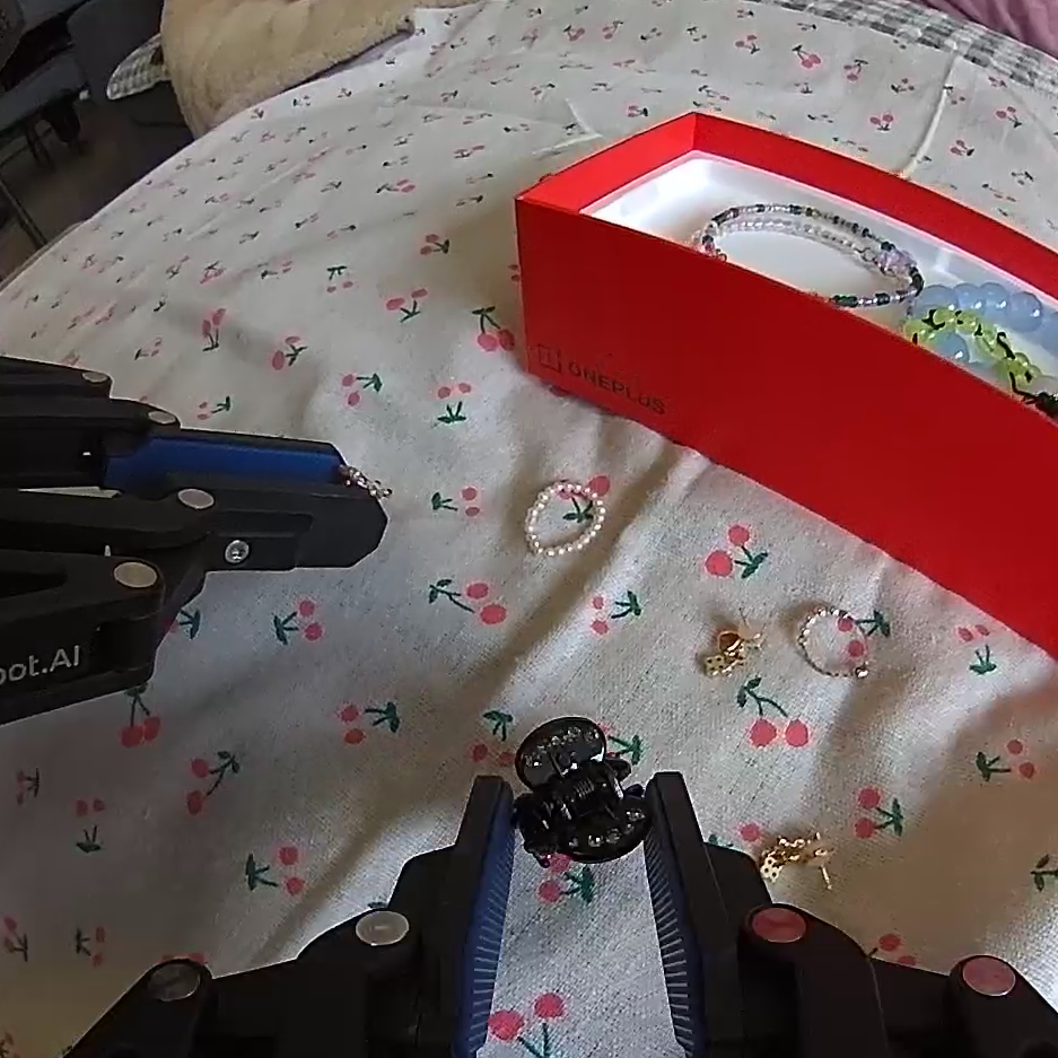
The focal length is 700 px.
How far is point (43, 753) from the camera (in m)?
0.140
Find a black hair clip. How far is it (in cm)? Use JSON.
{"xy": [575, 810], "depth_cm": 10.9}
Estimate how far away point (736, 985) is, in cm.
6.8
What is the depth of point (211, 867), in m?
0.126
